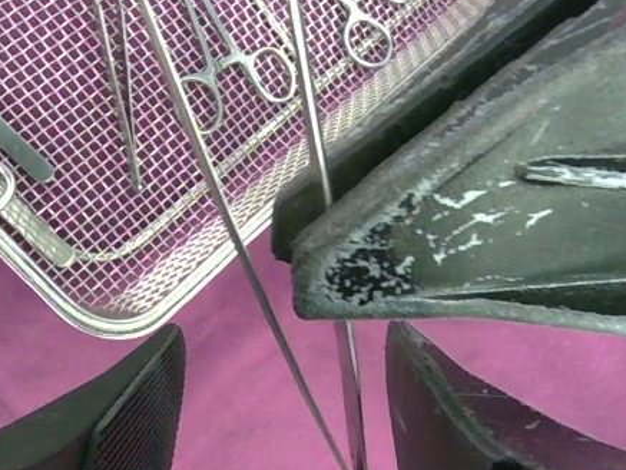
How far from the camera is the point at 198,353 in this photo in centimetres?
29.1

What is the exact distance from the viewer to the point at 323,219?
0.297ft

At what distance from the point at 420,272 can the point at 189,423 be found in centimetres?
22.4

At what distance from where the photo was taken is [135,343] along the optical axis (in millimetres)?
276

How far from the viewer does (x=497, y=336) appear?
38.4cm

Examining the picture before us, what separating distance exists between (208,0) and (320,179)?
0.778 ft

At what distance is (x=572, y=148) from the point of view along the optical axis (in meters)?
0.089

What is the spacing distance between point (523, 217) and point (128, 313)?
161 mm

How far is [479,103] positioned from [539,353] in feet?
1.156

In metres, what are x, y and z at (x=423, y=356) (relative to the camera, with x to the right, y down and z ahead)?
(0.021, 0.023, 0.118)

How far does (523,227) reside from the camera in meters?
0.094

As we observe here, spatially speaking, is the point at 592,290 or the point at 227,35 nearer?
the point at 592,290

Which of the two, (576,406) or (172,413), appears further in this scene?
(576,406)

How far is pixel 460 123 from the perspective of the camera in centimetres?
8.4

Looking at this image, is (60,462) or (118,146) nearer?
(60,462)

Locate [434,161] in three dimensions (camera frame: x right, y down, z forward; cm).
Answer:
(1.6, -1.0, 8.4)

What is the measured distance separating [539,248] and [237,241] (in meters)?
0.155

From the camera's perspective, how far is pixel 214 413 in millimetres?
293

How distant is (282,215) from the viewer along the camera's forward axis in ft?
0.316

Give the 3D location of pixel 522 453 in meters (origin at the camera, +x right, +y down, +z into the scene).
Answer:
(0.024, 0.026, 0.073)

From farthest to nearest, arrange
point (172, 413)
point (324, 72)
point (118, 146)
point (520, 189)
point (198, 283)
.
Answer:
point (324, 72) > point (118, 146) > point (198, 283) > point (172, 413) > point (520, 189)

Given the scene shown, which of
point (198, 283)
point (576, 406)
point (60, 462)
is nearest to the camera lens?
point (60, 462)

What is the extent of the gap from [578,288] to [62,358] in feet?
0.738
